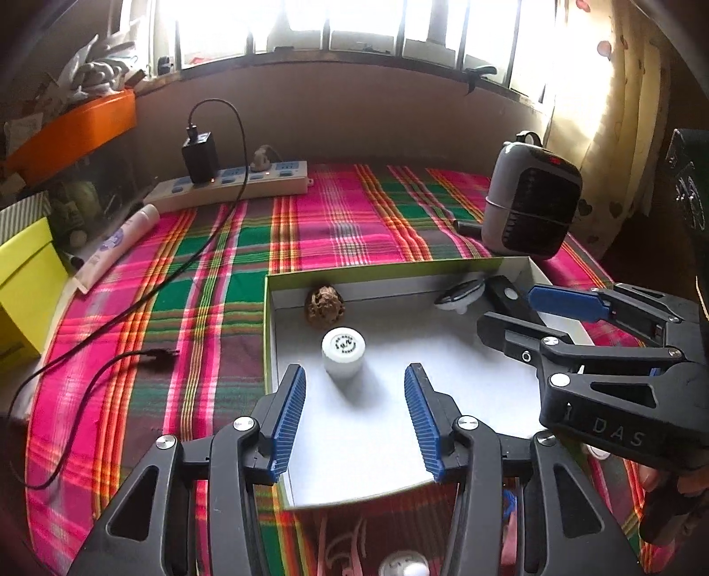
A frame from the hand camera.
> Any idea how wide the brown nut is? [centimetres] Answer in JSON.
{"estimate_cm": 2.8}
> Any idea how wide the white bottle is? [centimetres] Answer in JSON.
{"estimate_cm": 2.6}
> Taking depth into account, what's the distance between the brown nut at [324, 305] and the white bottle at [343, 356]? [centimetres] Answer in JSON.
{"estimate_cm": 3.7}
> Estimate the true distance between the bench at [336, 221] and the green-rimmed box at [269, 328]. [centimetres] Answer in JSON.
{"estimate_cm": 17.8}
